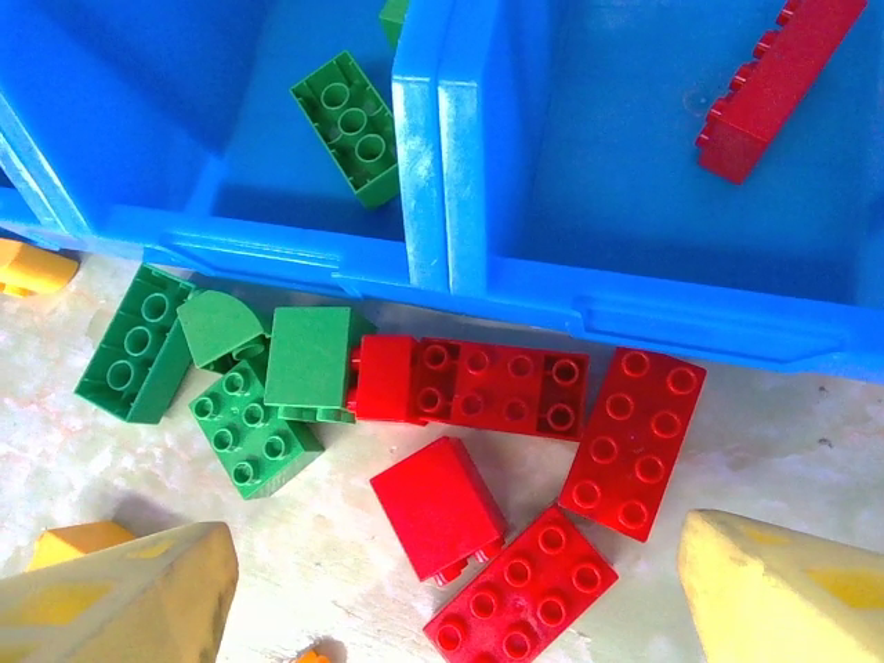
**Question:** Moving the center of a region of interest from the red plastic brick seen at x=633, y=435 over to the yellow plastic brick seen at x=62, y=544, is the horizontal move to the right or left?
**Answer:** left

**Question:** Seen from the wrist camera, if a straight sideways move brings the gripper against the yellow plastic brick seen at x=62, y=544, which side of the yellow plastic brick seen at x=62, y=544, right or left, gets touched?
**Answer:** right

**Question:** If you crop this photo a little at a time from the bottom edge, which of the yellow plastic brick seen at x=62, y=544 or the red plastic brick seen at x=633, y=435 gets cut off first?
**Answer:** the yellow plastic brick

